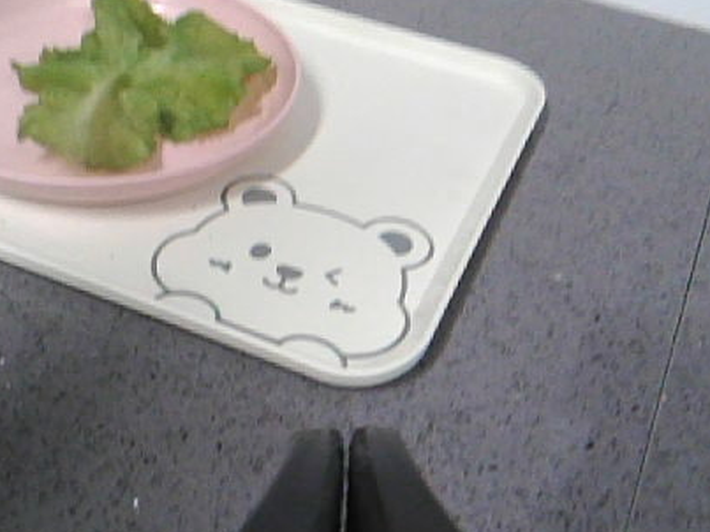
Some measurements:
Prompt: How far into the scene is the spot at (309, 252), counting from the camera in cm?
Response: 39 centimetres.

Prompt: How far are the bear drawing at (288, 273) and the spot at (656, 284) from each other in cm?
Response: My estimate is 17 centimetres.

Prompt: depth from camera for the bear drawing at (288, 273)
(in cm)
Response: I'd estimate 38 centimetres.

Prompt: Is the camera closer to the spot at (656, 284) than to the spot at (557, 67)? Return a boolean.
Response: true

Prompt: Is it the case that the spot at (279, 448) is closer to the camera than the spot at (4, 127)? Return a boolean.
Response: true

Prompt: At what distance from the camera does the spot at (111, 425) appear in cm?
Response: I'd estimate 31 centimetres.

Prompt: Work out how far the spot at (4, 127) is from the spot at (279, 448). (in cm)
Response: Estimated: 23 centimetres.

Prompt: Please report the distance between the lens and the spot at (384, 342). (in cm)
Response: Depth: 36 centimetres.

